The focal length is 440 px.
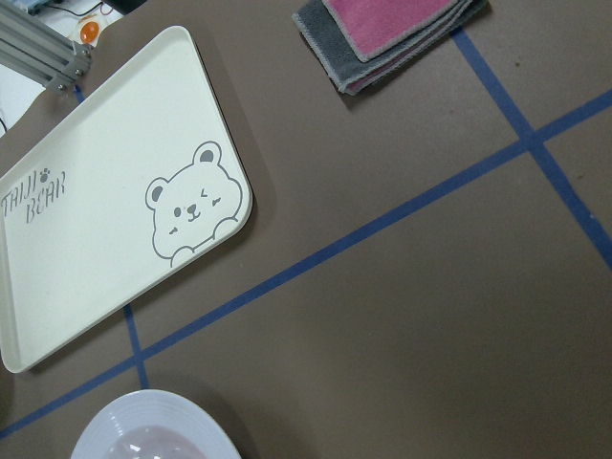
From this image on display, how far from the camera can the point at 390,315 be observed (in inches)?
12.70

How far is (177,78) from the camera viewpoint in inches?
18.66

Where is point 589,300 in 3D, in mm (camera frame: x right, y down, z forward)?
(174, 45, 270)

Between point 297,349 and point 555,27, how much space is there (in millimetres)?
306

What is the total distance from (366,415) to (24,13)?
531mm

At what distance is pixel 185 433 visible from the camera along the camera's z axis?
1.145 ft

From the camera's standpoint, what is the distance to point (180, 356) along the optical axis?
397 mm

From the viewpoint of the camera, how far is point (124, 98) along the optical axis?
1.670ft

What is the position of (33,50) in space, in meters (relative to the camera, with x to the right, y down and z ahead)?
(-0.305, -0.199, 0.492)

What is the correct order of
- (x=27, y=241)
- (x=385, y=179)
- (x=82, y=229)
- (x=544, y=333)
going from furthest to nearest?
1. (x=27, y=241)
2. (x=82, y=229)
3. (x=385, y=179)
4. (x=544, y=333)

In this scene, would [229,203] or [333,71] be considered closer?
[333,71]

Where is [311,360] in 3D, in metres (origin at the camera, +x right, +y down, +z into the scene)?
(0.004, 0.103, 0.342)

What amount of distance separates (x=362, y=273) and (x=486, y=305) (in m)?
0.090

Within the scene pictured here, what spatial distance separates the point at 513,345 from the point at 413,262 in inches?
3.31

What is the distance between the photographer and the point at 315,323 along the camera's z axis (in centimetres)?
34.7

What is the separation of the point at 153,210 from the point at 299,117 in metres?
0.178

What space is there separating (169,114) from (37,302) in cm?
25.9

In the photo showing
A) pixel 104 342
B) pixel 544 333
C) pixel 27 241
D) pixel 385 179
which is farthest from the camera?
pixel 27 241

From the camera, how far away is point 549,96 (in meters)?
0.309

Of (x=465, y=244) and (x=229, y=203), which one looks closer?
(x=465, y=244)

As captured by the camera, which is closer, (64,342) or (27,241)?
(64,342)

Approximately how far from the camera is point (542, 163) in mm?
299

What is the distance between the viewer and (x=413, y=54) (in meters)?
0.354
